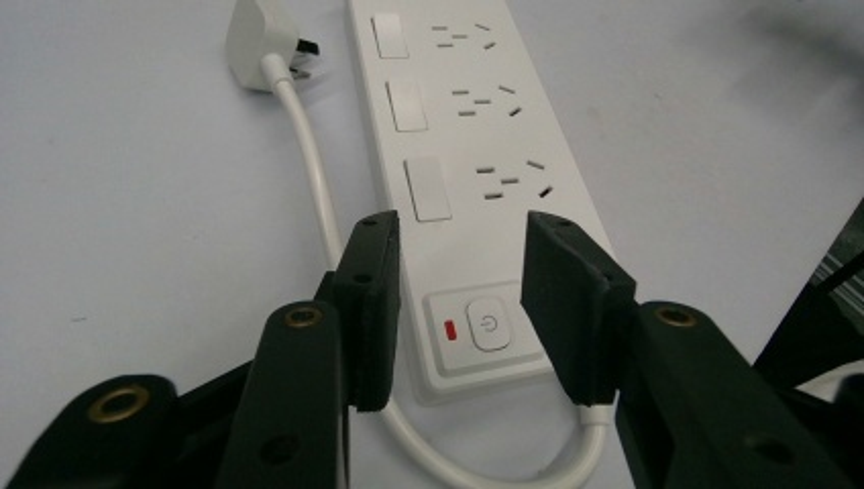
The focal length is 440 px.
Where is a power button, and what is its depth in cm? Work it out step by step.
Position in the image: (490, 329)
Edges: (482, 298), (495, 350)
Size in the image = √((495 - 482)² + (350 - 298)²) = 54 px
Actual size ≈ 1.8 cm
Distance from the camera = focal length · actual size / size in the image = 440 · 1.8 / 54 = 14.7 cm
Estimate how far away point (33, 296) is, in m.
0.159
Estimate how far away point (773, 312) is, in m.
0.208
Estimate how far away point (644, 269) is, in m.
0.206
